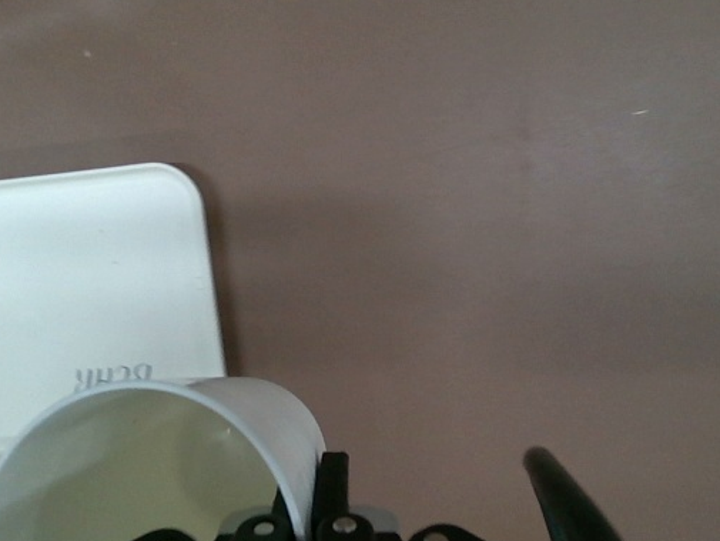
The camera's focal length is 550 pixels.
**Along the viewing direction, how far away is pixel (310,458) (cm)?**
about 15.4 centimeters

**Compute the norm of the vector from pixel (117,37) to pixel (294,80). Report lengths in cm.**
about 13.0 centimeters

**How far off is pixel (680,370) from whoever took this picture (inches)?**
about 15.2 inches

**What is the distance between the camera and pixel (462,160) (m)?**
about 0.380 meters

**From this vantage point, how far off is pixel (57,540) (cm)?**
about 15.2 centimeters

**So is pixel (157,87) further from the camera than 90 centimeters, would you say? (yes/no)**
no

